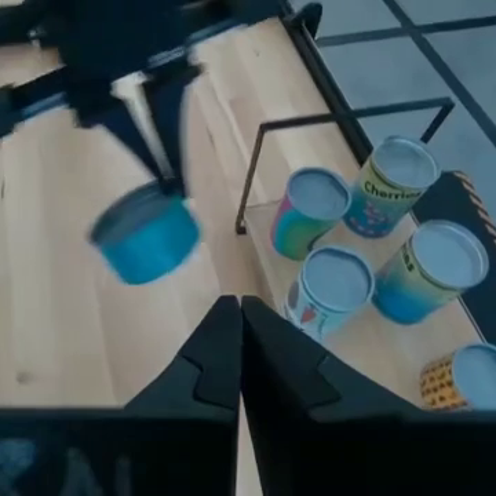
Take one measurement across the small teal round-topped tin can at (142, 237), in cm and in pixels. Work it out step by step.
Physical size: about 5.6 cm
Opposite edges: (109, 264), (183, 205)
Size in pixels = sqrt((183 - 109)^2 + (264 - 205)^2) = 95 px
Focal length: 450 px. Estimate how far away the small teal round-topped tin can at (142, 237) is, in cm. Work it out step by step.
Depth = focal length * physical size / size in pixels = 450 * 5.6 / 95 = 26.5 cm
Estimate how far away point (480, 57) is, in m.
2.08
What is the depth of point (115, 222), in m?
0.26
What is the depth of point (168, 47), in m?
0.23
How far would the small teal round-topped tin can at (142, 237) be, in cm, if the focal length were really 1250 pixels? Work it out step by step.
Depth = focal length * physical size / size in pixels = 1250 * 5.6 / 95 = 73.7 cm
